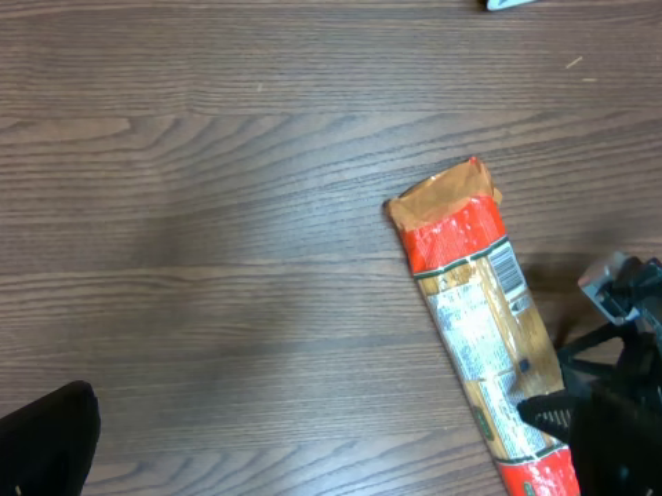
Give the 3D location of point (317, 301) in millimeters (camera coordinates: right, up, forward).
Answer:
(-11, -46, 387)

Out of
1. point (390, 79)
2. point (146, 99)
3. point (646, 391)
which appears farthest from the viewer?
point (390, 79)

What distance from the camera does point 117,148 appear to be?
14.31 inches

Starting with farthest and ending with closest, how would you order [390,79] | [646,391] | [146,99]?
[390,79]
[146,99]
[646,391]

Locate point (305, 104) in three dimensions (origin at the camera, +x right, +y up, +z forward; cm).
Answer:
(-2.2, 12.3, 38.1)

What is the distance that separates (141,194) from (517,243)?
0.33 metres

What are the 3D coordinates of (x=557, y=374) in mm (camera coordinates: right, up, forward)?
(200, -111, 393)

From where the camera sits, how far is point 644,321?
0.31 metres

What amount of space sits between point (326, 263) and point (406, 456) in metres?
0.19

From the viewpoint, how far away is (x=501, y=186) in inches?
15.94

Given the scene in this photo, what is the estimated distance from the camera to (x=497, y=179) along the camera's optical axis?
1.325 ft

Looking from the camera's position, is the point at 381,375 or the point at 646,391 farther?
the point at 381,375

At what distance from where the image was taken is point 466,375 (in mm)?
376

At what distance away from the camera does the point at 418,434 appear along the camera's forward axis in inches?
15.83

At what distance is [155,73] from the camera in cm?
36.6

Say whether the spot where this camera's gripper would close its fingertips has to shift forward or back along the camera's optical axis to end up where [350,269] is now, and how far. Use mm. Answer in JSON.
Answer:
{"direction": "forward", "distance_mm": 295}

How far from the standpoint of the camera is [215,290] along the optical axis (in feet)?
1.24

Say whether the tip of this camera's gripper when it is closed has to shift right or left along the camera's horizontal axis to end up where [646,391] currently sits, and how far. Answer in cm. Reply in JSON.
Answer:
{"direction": "right", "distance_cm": 20.5}

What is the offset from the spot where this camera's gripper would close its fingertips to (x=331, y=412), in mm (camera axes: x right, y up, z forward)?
(2, -110, 297)

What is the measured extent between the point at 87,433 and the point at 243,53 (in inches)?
13.87

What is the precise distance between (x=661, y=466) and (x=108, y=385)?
392 mm

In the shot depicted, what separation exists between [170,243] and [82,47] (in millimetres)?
173

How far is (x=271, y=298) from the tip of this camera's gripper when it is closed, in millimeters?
292

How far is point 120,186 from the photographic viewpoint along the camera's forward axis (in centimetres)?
36.5

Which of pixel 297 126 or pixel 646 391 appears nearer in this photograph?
pixel 646 391

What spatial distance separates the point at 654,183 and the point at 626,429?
446 millimetres
